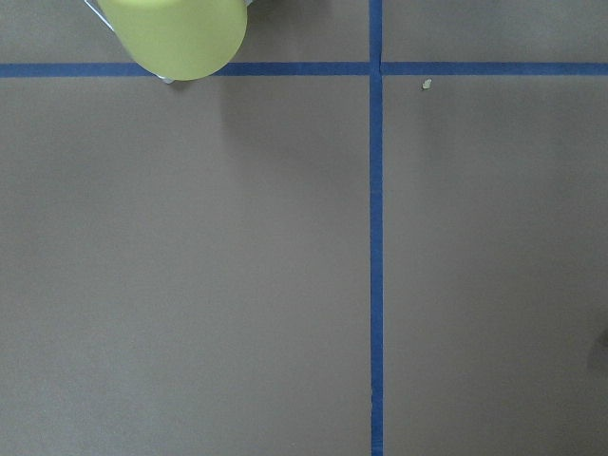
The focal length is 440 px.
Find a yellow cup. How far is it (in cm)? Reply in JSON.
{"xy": [182, 40], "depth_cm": 22.0}
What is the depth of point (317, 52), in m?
0.332
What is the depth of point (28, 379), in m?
0.341
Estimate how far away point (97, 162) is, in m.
0.331
